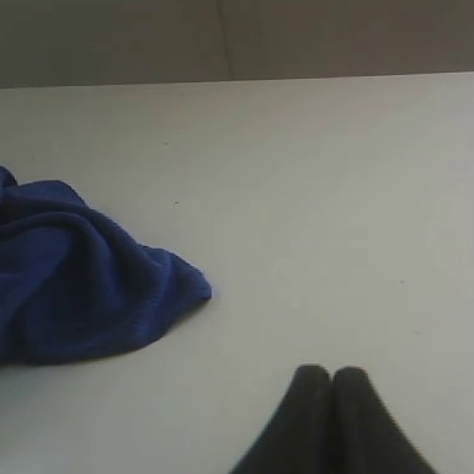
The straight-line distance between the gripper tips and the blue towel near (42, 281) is 28cm.
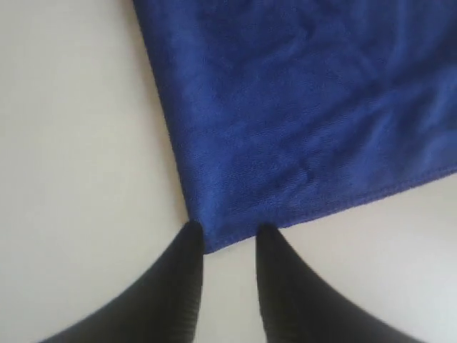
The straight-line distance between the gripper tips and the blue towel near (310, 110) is 15cm.
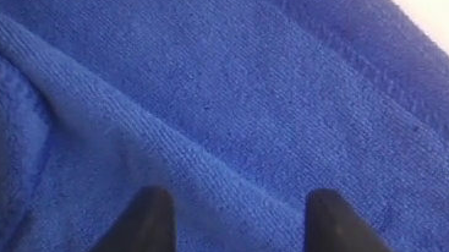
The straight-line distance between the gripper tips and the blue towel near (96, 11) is 11cm.
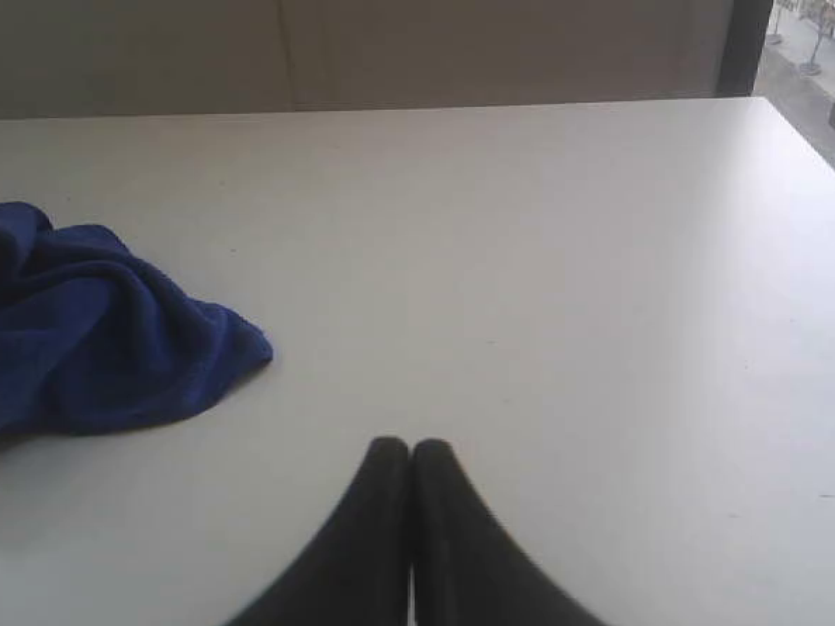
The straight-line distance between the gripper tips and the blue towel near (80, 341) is 28cm.
